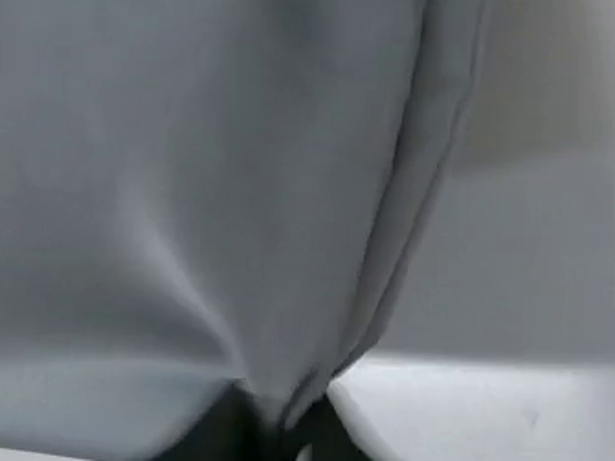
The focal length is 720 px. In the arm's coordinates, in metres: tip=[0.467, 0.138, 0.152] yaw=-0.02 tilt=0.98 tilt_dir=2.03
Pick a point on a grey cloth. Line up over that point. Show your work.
Grey cloth: pixel (103, 168)
Spot straight below the gripper: (498, 347)
Offset right in the picture ≈ -0.111 m
Offset up in the picture ≈ 0.062 m
Picture right, in the arm's axes = (cos(yaw), sin(yaw)) = (cos(-0.02), sin(-0.02)) = (1.000, -0.020)
Picture up, in the arm's axes = (-sin(yaw), cos(yaw)) = (0.020, 1.000)
Move = offset right × picture right + offset up × picture up = -0.111 × (1.000, -0.020) + 0.062 × (0.020, 1.000) = (-0.110, 0.064) m
Goal = tip + move = (0.467, 0.138) + (-0.110, 0.064) = (0.357, 0.202) m
Length of the move = √((-0.110)² + 0.064²) = 0.127 m
Already lined up (within 0.02 m)? 0.127 ≥ 0.02, so no
